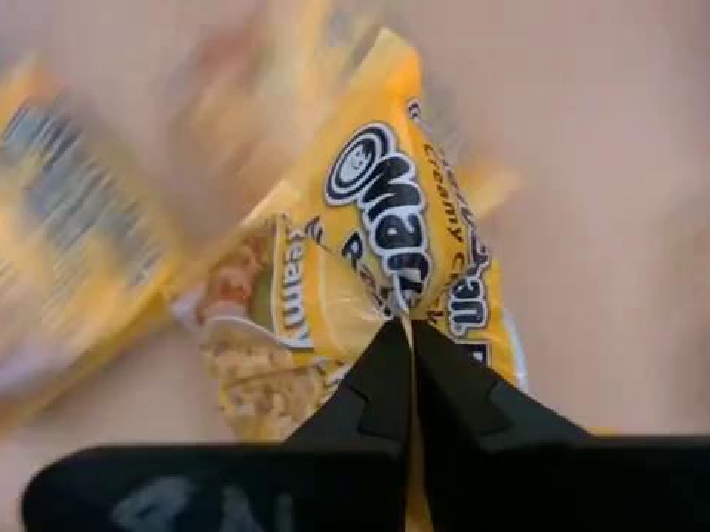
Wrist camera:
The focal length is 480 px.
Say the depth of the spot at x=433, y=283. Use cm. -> 10.7
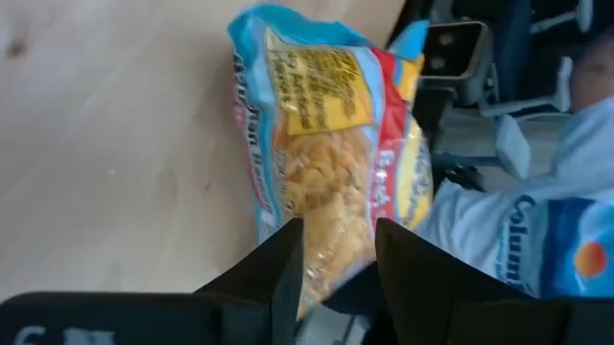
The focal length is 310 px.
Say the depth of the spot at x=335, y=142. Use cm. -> 11.4
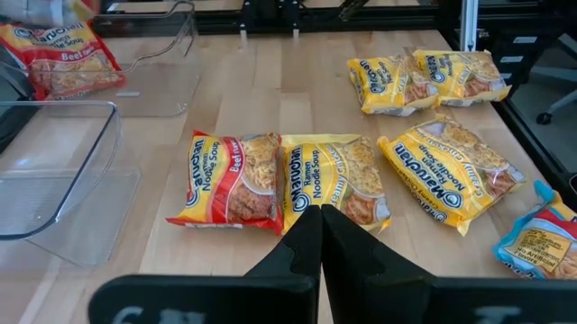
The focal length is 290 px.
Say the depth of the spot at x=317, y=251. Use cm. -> 6.9
